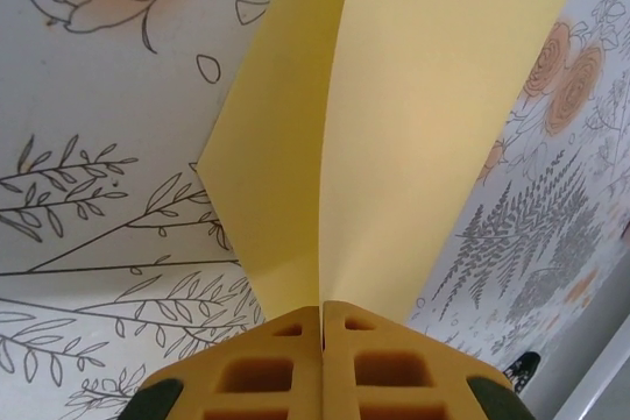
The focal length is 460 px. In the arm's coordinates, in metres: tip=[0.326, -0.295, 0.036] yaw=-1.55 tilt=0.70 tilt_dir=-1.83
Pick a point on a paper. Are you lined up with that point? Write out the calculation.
Paper: at (338, 208)
Spot straight below the gripper: (278, 279)
Offset right in the image ≈ 0.016 m
Offset up in the image ≈ 0.013 m
Image right, in the arm's axes = (cos(yaw), sin(yaw)) = (cos(-1.55), sin(-1.55)) = (0.021, -1.000)
Image up, in the arm's axes = (-sin(yaw), cos(yaw)) = (1.000, 0.021)
Move = offset right * image right + offset up * image up = 0.016 * (0.021, -1.000) + 0.013 * (1.000, 0.021) = (0.013, -0.016) m
Target = tip + move = (0.326, -0.295) + (0.013, -0.016) = (0.339, -0.311) m
Length of the move = sqrt(0.013^2 + (-0.016)^2) = 0.021 m
Lined up (within 0.02 m)? 0.021 >= 0.02, so no
